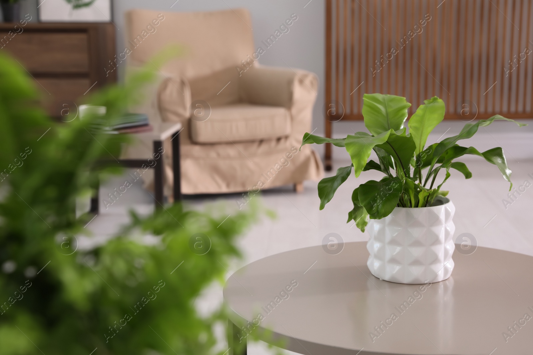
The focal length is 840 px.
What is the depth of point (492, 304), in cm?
202.6
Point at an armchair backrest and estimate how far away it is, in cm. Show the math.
Position in the image: (193, 34)
Endpoints: (127, 37), (253, 41)
Apparent span = √((253 − 127)² + (41 − 37)²) = 126 px
True span ≈ 69.3 cm
Distance = focal length × true span / apparent span = 840 × 69.3 / 126 = 462.0 cm
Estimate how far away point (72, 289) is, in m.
1.25
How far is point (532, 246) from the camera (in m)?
3.34
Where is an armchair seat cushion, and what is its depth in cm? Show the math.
Position in the image: (241, 124)
Endpoints: (191, 128), (289, 119)
Apparent span = √((289 − 191)² + (128 − 119)²) = 98 px
True span ≈ 48.2 cm
Distance = focal length × true span / apparent span = 840 × 48.2 / 98 = 413.1 cm
